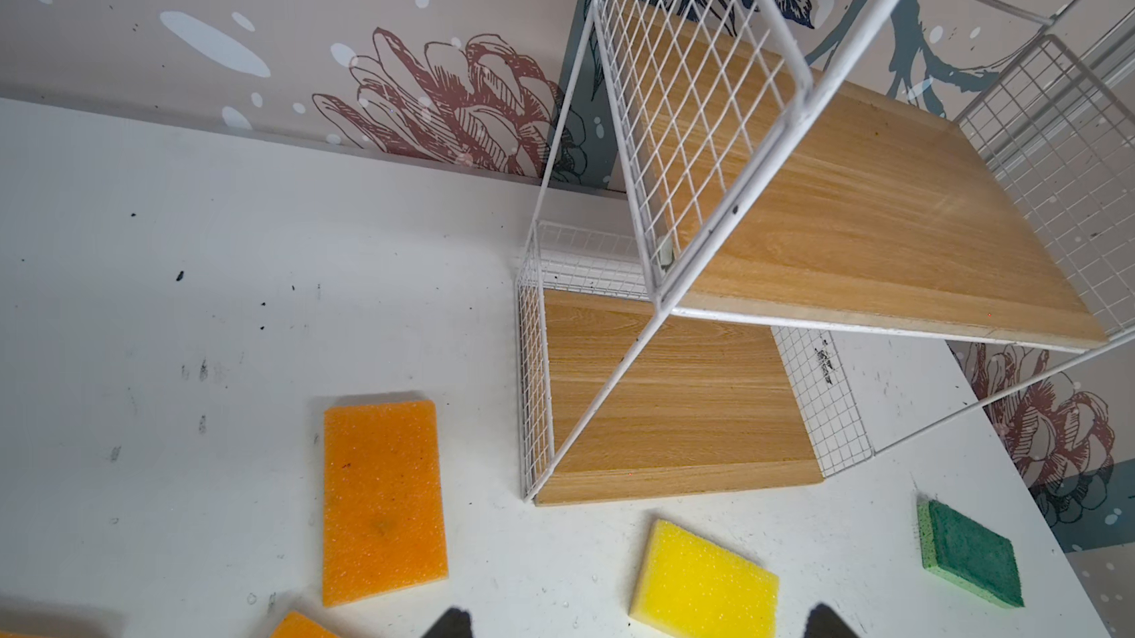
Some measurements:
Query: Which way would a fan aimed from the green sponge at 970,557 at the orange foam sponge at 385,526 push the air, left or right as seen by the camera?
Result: left
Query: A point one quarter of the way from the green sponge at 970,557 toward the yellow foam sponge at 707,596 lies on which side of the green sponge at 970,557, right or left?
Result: left
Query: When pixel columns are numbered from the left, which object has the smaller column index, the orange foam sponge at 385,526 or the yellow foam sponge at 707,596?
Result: the orange foam sponge
